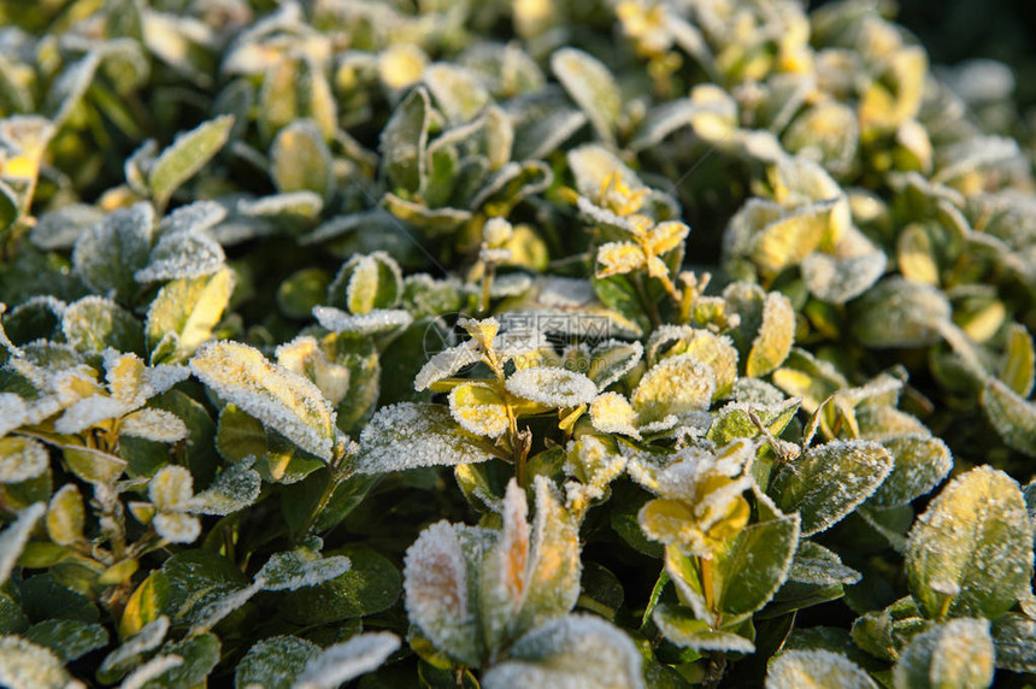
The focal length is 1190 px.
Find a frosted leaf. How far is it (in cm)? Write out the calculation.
Location: (442, 592)
Edge pixels: (429, 526), (458, 659)
Apparent size = sqrt((458 - 429)**2 + (659 - 526)**2) = 136 px
Actual size ~ 1.8 cm
Depth = focal length * actual size / apparent size = 1190 * 1.8 / 136 = 15.8 cm
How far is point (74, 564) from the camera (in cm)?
16.3
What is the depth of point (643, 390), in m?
0.180
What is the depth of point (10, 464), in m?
0.156
